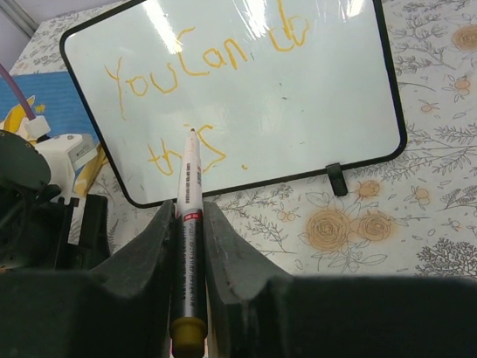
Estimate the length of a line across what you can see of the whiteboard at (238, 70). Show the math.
Physical size ≈ 29.7 cm
Edges: (83, 100), (387, 42)
Size in the image = √((387 − 83)² + (100 − 42)²) = 309 px
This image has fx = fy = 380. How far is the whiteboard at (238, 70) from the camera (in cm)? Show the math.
Depth = focal length × physical size ÷ size in the image = 380 × 29.7 ÷ 309 = 36.5 cm
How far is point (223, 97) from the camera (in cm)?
36.2
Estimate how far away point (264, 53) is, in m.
0.334
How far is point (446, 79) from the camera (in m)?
0.388
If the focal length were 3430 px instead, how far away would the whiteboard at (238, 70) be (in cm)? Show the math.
Depth = focal length × physical size ÷ size in the image = 3430 × 29.7 ÷ 309 = 329.7 cm
